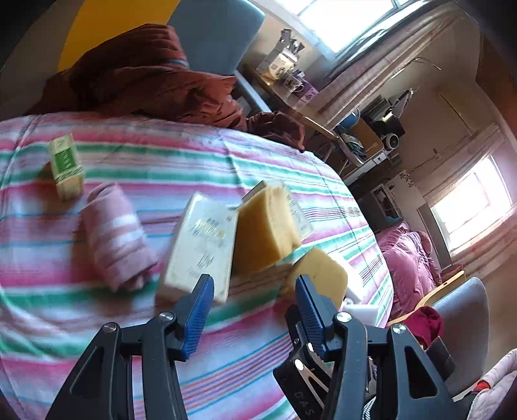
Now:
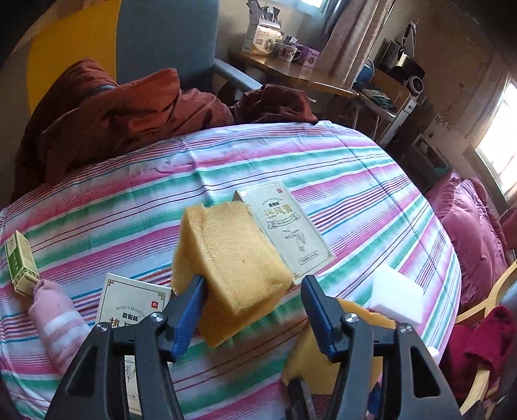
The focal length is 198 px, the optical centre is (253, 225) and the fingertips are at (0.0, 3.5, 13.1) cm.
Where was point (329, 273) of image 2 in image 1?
[303, 247]
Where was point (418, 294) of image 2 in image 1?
[359, 280]
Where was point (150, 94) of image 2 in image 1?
[219, 89]
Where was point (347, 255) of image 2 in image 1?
[313, 241]
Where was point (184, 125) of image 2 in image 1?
[222, 120]
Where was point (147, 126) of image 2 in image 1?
[207, 110]
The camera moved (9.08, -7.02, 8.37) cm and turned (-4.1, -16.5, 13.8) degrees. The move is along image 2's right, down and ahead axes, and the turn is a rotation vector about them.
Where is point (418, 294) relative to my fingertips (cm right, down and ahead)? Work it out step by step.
Same point in image 1: (359, 280)
Lens distortion: too large to triangulate
Depth by eye ≈ 19.0 cm
Right of the camera ≈ 22.6 cm
Down from the camera ≈ 9.4 cm
Offset = (right, down, depth) - fingertips = (22.6, 9.4, 19.0) - (0.0, 3.5, 13.1) = (22.6, 5.9, 5.9) cm
If I closed now, would that point be between the fingertips? no
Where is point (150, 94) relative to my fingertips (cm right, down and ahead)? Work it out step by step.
Same point in image 1: (219, 89)
Lens distortion: too large to triangulate
Depth by eye ≈ 17.5 cm
Right of the camera ≈ -12.4 cm
Down from the camera ≈ -15.7 cm
Offset = (right, down, depth) - fingertips = (-12.4, -15.7, 17.5) - (0.0, 3.5, 13.1) = (-12.4, -19.2, 4.4) cm
If I closed now, would that point be between the fingertips? no
